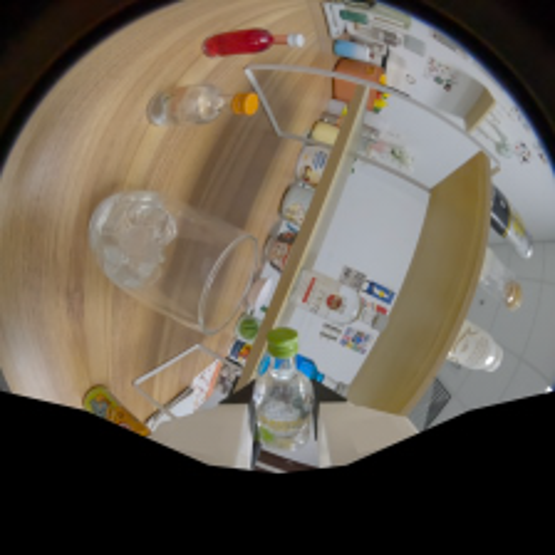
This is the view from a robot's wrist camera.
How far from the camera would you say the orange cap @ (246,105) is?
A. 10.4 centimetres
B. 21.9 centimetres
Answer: A. 10.4 centimetres
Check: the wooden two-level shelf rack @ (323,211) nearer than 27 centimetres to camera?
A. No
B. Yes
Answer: B. Yes
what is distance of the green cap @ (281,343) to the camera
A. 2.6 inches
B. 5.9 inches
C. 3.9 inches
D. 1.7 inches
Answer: C. 3.9 inches
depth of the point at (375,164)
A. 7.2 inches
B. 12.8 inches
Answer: B. 12.8 inches
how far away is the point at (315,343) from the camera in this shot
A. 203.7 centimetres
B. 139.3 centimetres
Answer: A. 203.7 centimetres
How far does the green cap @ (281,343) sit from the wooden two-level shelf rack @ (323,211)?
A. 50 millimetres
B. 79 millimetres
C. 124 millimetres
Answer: C. 124 millimetres
